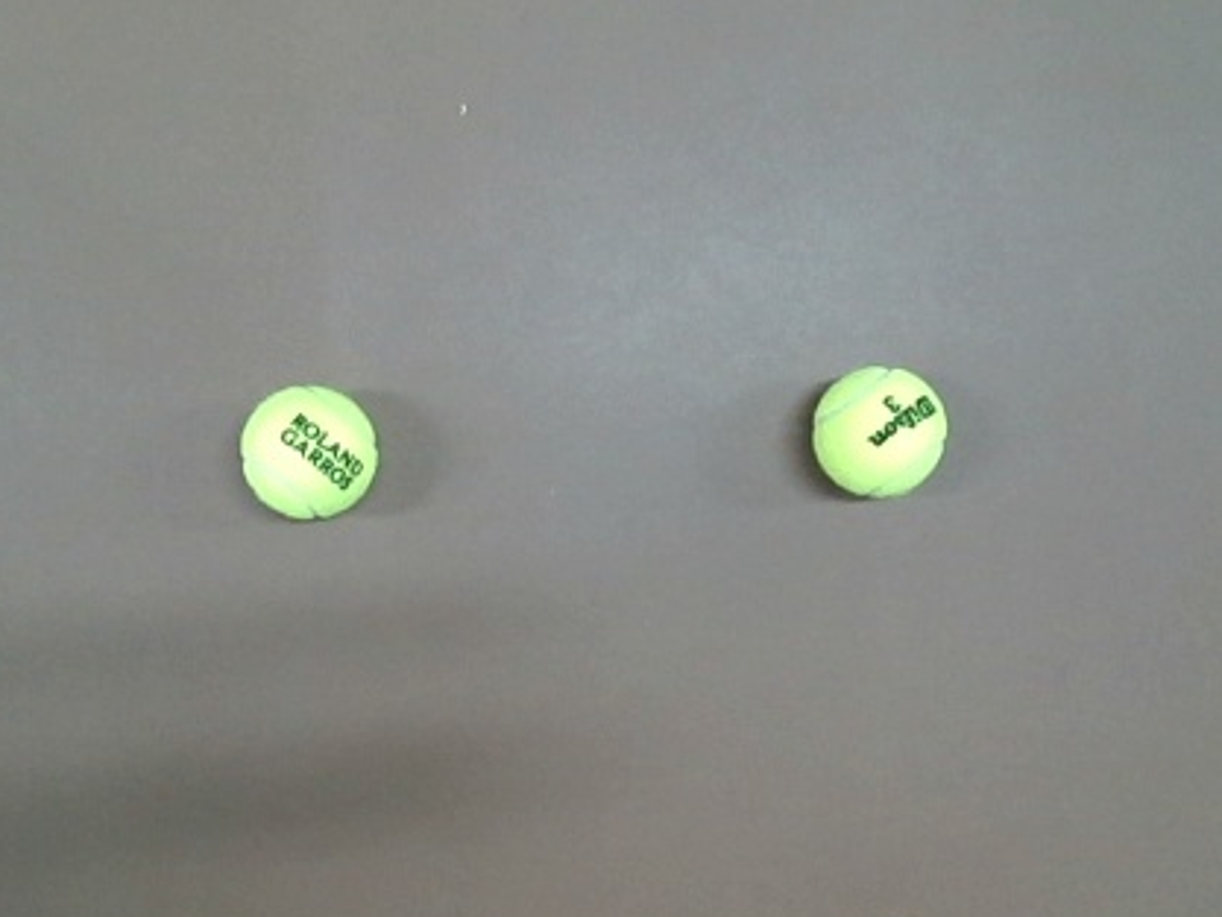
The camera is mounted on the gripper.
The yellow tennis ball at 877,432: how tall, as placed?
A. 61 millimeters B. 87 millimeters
A. 61 millimeters
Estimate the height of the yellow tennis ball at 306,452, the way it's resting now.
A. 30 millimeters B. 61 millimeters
B. 61 millimeters
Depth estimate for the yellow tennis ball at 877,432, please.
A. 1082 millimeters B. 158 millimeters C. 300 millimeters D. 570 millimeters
D. 570 millimeters
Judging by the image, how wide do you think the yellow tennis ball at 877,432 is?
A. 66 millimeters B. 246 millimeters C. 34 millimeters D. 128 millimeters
A. 66 millimeters
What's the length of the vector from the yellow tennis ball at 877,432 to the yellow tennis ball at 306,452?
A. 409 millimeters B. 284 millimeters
B. 284 millimeters
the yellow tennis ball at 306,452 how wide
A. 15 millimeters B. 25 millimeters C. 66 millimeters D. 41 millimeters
C. 66 millimeters
